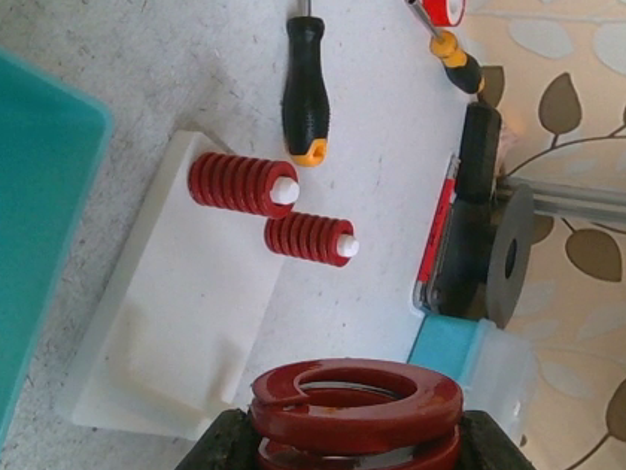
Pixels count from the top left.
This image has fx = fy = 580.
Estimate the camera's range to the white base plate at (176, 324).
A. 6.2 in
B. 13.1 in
B
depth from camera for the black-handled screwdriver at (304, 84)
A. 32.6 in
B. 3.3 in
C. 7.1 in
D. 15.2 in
D
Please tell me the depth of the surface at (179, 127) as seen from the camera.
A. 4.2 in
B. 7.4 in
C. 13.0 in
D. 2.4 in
C
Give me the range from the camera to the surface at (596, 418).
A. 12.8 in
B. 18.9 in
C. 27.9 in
C
